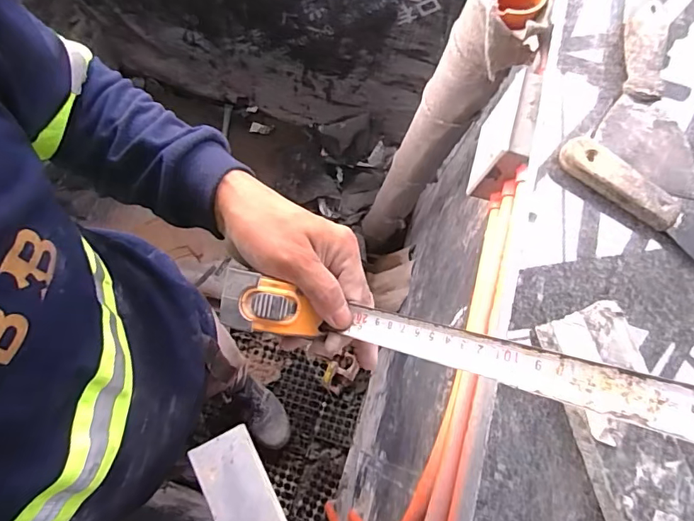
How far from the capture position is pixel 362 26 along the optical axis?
1.202 m

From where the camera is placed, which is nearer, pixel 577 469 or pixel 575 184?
pixel 577 469

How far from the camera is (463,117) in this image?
77.8 cm

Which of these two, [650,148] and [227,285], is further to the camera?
[650,148]

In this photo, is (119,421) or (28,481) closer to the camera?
(28,481)

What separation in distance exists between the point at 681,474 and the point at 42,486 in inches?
16.13

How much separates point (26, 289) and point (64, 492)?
0.141 m

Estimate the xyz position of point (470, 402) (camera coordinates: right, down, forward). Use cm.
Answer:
(12.0, 14.1, 48.3)

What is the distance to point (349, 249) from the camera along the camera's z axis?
322 mm

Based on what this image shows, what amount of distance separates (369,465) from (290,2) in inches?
44.36

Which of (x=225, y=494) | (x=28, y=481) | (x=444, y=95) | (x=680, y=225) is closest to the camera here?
(x=28, y=481)

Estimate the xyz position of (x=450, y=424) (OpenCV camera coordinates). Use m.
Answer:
(0.107, 0.173, 0.514)

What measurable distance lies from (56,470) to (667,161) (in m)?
0.532

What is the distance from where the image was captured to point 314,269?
30.3 cm

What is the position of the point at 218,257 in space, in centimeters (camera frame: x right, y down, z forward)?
(-41.5, -0.9, 147.2)

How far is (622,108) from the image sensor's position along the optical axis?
45.2cm

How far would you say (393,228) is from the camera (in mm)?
1338

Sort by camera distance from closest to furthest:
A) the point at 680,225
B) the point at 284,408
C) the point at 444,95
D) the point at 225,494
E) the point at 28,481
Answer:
the point at 28,481 → the point at 225,494 → the point at 680,225 → the point at 444,95 → the point at 284,408

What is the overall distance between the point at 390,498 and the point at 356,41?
42.50 inches

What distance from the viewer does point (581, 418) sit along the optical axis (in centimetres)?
35.2

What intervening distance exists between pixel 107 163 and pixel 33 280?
0.142 metres

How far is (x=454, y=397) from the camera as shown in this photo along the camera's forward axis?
53.1cm

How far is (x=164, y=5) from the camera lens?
1.330 metres
